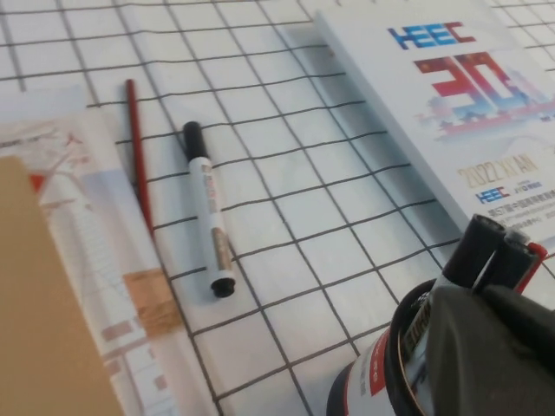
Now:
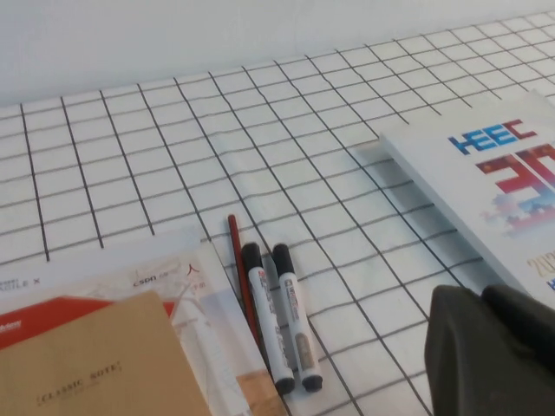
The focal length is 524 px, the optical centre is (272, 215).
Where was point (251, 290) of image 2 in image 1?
[149, 174]
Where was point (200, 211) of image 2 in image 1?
[89, 71]
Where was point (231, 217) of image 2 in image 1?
[130, 82]
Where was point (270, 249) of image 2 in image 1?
[178, 127]
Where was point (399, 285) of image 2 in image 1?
[321, 185]
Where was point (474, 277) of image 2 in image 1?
[399, 184]
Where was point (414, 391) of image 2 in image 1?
[330, 303]
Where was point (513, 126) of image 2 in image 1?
[454, 28]
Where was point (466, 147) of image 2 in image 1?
[406, 42]
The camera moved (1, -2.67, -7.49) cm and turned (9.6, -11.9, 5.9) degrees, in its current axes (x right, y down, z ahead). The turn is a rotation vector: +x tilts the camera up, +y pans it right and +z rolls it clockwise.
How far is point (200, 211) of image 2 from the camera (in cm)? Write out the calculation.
Match in image 1: (89, 71)
Lens distortion: small
Corrected for the turn = (89, 71) rotated by (-9.6, 11.9, -5.9) degrees = (199, 179)
Disparity in y = 179 - 211 = -32 px
Pixels from centre = 179 - 215 = -36 px
Depth = (focal length · move down - pixels from centre · move ahead) / disparity = (524 · (-2.67) - (-36) · (-7.49)) / (-32) = (-1399.08 - 269.64) / (-32) = -1668.72 / (-32) = 52.1 cm
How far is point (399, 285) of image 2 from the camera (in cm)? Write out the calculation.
Match in image 1: (321, 185)
Lens distortion: small
Corrected for the turn = (321, 185) rotated by (-9.6, 11.9, -5.9) degrees = (436, 263)
Disparity in x = 436 - 399 = 37 px
Pixels from centre = 436 - 272 = 164 px
Depth = (focal length · move right - pixels from centre · move ahead) / disparity = (524 · 1 - 164 · (-7.49)) / 37 = (524 - (-1228.36)) / 37 = 1752.36 / 37 = 47.4 cm
